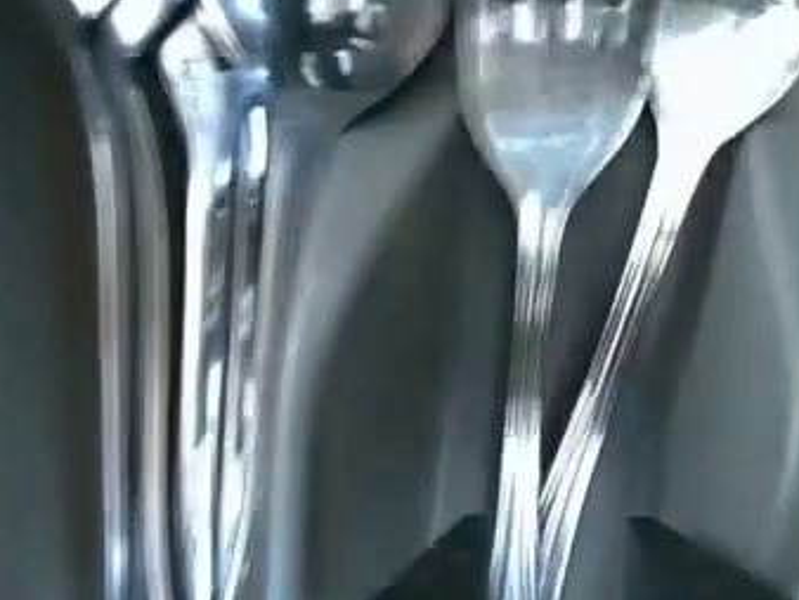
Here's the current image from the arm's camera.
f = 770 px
- If the spoon at x=738, y=38 drifted to the right in the image and the silver fork at x=549, y=36 didn't move, would the two get closer horizontally?
- No
- A pointer held at the silver fork at x=549, y=36 should indicate the spoon at x=738, y=38. Which way in the image does it aim horizontally, right or left?
- Right
